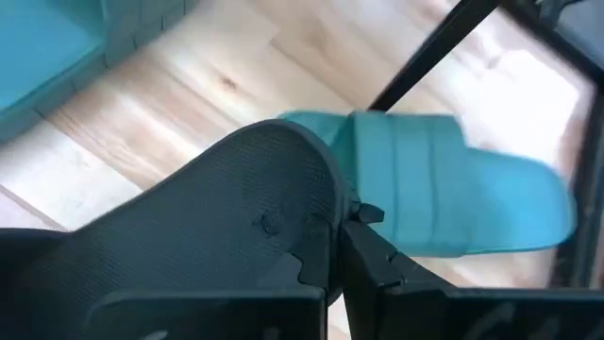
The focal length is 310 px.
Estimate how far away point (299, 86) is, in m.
0.26
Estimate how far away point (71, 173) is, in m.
0.19
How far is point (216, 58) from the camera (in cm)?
24.6
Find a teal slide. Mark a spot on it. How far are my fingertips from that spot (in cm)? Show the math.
Where the fingertips would meet: at (333, 224), depth ~ 10.9 cm
Teal slide: at (473, 201), depth ~ 19.5 cm
Ahead = object depth - fingertip depth = 19.5 - 10.9 = 8.6 cm
Right of the fingertips ~ 9.8 cm
Down from the fingertips ~ 0.0 cm
Total distance = sqrt(ahead**2 + right**2 + down**2) = sqrt(8.6**2 + 9.8**2 + 0.0**2) = 13.0 cm
